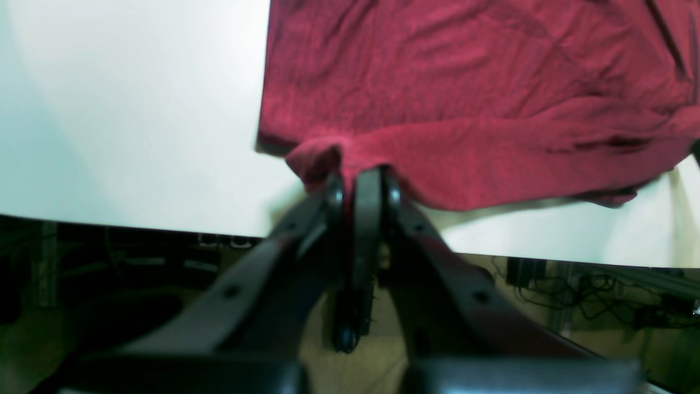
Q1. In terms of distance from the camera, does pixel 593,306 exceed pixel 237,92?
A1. yep

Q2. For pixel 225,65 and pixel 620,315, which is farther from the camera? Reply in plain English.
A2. Pixel 620,315 is further.

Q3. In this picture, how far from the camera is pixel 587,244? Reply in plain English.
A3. 0.317 m from the camera.

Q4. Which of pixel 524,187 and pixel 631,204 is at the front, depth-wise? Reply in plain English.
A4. Pretty sure it's pixel 524,187.

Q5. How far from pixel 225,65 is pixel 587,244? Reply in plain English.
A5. Close to 0.381 m.

